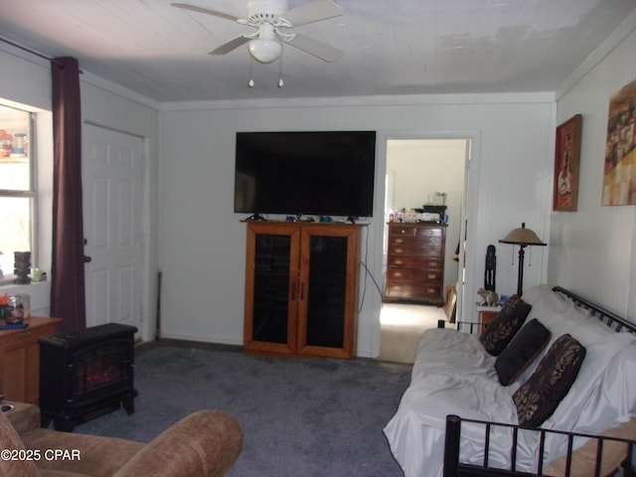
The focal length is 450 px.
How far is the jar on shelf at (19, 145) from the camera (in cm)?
340.0
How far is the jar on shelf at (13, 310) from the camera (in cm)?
286.1
